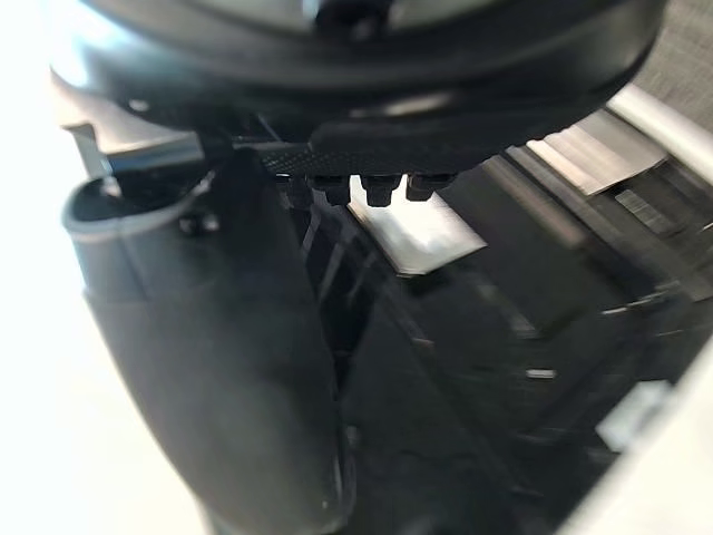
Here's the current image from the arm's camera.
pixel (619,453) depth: 16.2 centimeters
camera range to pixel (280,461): 6.1 centimeters
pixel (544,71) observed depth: 4.6 centimeters
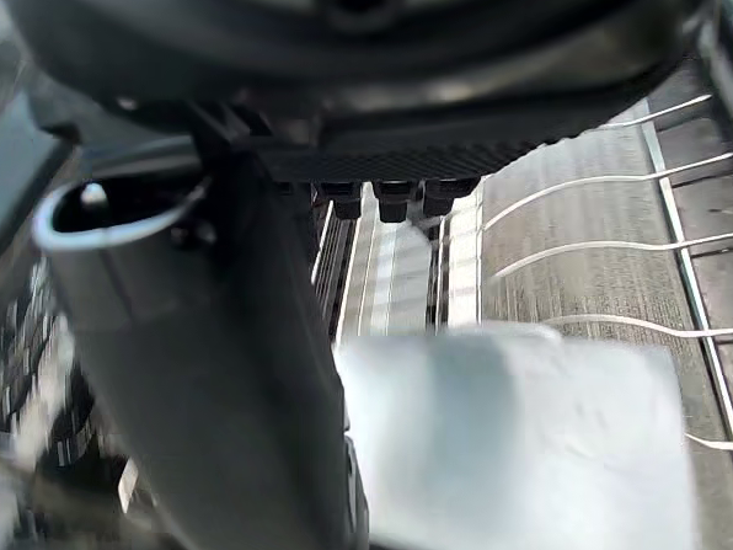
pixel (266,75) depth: 5.0 centimeters
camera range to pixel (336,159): 7.4 centimeters
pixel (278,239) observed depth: 6.1 centimeters
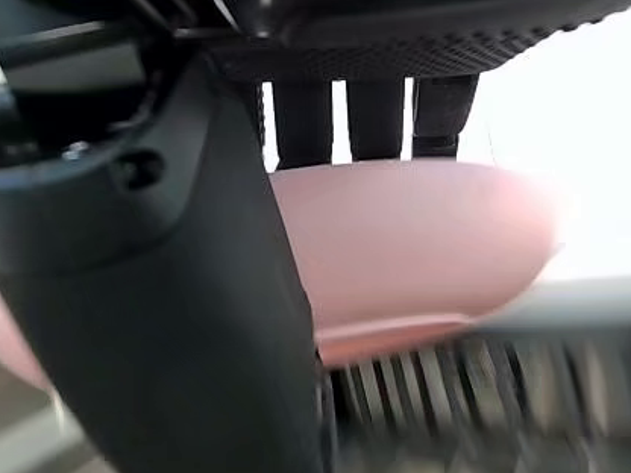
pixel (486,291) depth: 11.9 centimeters
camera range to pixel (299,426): 6.9 centimeters
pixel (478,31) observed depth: 5.8 centimeters
